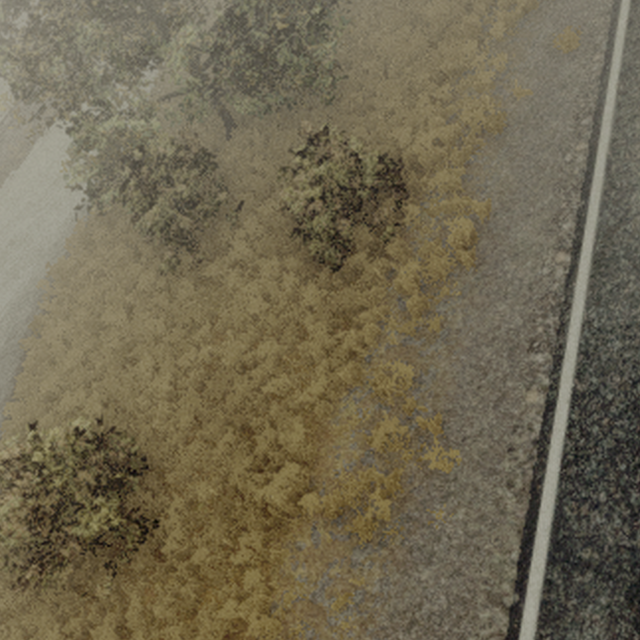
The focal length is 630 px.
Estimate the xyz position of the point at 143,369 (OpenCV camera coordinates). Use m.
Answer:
(-4.39, 1.23, 15.06)

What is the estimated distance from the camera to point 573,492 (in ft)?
30.7

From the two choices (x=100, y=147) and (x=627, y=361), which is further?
(x=100, y=147)

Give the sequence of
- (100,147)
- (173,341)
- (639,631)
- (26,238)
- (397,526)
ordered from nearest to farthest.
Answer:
(639,631) < (397,526) < (173,341) < (100,147) < (26,238)

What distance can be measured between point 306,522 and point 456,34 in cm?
1429

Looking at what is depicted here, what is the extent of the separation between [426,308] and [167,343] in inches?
255

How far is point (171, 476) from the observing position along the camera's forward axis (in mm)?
12944

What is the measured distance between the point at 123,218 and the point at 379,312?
1177cm

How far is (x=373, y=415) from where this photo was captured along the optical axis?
38.5 ft

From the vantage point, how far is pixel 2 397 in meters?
17.9

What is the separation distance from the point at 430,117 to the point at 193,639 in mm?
13100

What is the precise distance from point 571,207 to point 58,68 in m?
12.1

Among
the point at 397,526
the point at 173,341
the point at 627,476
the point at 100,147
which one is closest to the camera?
the point at 627,476

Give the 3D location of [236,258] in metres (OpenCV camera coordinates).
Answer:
(-2.26, -1.57, 16.46)

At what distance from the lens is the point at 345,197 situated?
46.1ft

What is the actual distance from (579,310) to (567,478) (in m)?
3.03

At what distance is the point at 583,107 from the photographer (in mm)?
14763

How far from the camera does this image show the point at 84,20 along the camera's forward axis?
54.1 ft

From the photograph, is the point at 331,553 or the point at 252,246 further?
the point at 252,246

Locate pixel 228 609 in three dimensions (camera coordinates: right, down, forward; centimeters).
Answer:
(-151, 473, 1001)

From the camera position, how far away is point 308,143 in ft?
46.4

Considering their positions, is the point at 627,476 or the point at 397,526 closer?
the point at 627,476

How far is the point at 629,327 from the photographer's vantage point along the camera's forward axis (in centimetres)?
1068
